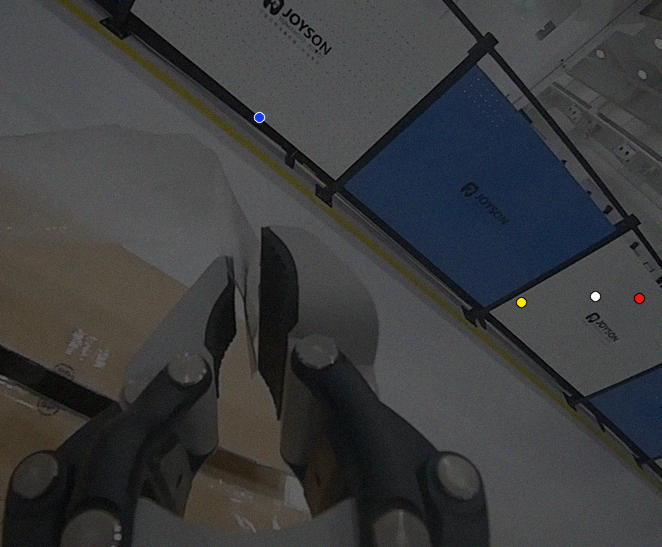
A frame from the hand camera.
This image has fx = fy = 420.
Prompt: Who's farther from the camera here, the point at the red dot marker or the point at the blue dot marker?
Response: point at the red dot marker

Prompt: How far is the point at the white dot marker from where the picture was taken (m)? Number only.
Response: 3.05

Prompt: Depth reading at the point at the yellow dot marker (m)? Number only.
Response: 3.12

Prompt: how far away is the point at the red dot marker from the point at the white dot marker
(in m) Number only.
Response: 0.28

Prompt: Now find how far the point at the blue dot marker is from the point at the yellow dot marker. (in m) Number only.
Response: 2.17

